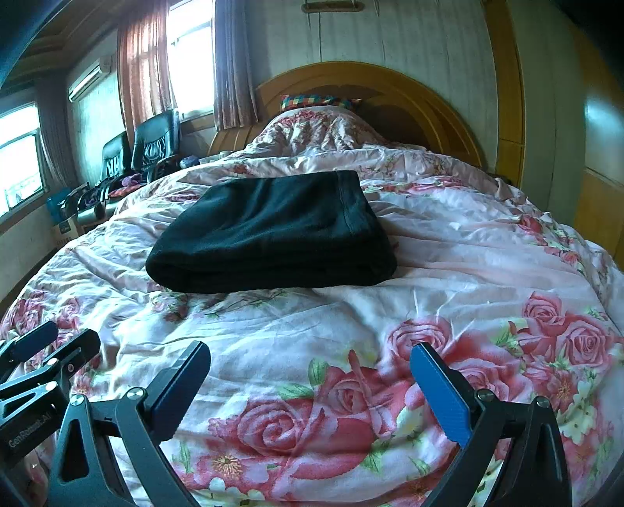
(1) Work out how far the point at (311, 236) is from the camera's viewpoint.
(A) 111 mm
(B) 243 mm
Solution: B
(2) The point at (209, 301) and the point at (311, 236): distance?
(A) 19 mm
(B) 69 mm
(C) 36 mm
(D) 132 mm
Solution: D
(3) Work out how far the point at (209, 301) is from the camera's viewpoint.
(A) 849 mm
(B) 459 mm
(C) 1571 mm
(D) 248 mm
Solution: D
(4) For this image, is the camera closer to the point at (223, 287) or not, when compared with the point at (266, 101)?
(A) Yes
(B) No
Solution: A
